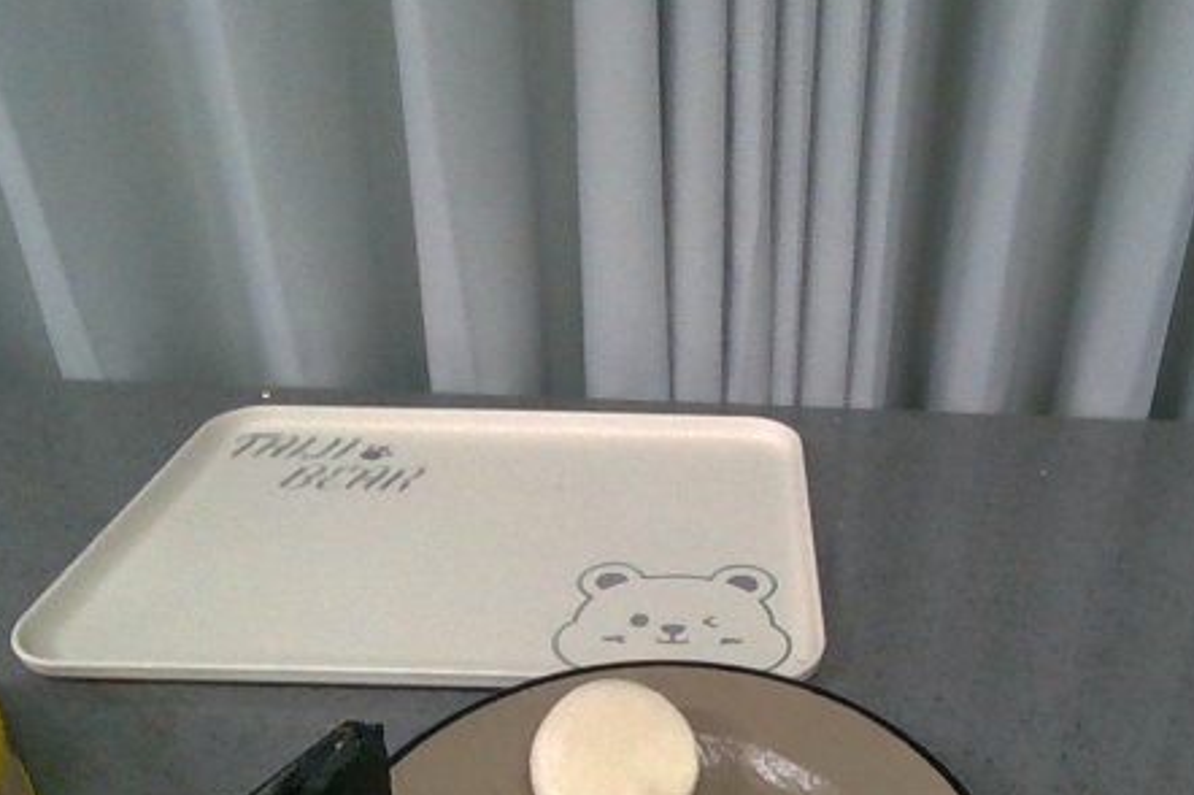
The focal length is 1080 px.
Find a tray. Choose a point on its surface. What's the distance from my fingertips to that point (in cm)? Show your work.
Where the fingertips would meet: pixel (798, 758), depth: about 10.0 cm
Tray: pixel (309, 544), depth: about 57.6 cm
Ahead = object depth - fingertip depth = 57.6 - 10.0 = 47.6 cm
Right of the fingertips: about -22.5 cm
Down from the fingertips: about -0.7 cm
Total distance = sqrt(ahead^2 + right^2 + down^2) = sqrt(47.6^2 + (-22.5)^2 + (-0.7)^2) = 52.7 cm
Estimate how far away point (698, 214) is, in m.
0.670
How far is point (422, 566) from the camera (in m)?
0.559
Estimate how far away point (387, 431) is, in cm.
70.6
